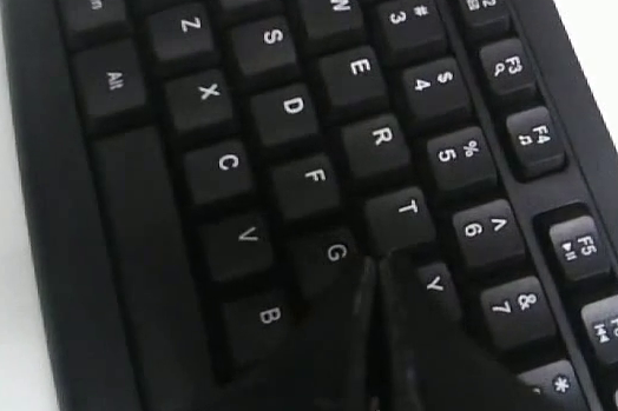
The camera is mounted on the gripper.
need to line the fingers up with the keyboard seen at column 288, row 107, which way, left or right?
left
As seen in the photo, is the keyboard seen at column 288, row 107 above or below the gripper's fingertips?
above
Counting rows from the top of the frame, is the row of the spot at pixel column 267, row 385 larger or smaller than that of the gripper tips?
larger
